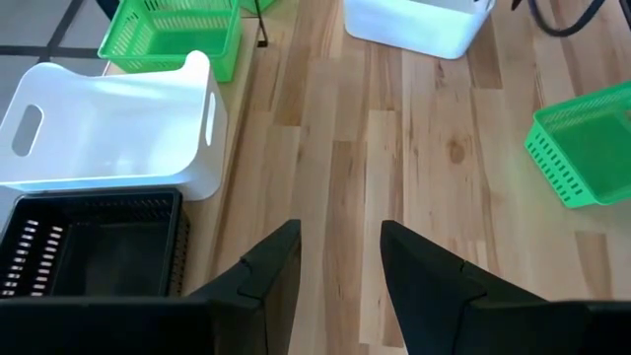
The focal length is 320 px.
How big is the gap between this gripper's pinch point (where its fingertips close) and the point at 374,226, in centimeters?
26.4

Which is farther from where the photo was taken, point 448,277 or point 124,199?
point 124,199

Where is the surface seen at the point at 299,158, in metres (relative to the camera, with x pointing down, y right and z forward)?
(-0.029, -0.024, 0.407)

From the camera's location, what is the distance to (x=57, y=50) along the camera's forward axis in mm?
1677

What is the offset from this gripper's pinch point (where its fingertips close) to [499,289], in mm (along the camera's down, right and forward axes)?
(2, 25, -48)

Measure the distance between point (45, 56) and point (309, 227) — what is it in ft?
6.726

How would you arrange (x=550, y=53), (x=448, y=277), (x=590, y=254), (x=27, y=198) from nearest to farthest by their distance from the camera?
(x=448, y=277), (x=27, y=198), (x=590, y=254), (x=550, y=53)

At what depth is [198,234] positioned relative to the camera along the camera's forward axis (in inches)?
12.99

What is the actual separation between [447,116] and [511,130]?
0.080 m

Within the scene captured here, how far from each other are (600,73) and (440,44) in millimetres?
218

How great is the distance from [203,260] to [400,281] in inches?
10.85

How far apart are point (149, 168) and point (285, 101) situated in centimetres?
19.4

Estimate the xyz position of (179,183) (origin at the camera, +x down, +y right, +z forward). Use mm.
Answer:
(3, -128, 296)

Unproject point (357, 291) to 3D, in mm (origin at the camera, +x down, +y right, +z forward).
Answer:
(118, 42, 340)

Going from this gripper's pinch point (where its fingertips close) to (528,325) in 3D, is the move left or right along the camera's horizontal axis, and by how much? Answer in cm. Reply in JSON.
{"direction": "right", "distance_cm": 1.9}

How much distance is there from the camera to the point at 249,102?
0.447 meters

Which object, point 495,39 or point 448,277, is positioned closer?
point 448,277

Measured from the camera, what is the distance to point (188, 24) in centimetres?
46.5

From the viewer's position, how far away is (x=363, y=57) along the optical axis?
46.6cm

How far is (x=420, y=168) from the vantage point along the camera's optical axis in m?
0.391

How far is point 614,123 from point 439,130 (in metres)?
0.210

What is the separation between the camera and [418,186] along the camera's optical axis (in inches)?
15.00

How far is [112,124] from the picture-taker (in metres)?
0.394

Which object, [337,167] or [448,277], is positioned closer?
[448,277]

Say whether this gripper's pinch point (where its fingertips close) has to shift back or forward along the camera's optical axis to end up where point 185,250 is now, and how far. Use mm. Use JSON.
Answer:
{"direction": "forward", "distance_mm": 207}

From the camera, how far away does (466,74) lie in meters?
0.441

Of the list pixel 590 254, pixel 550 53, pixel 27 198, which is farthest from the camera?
pixel 550 53
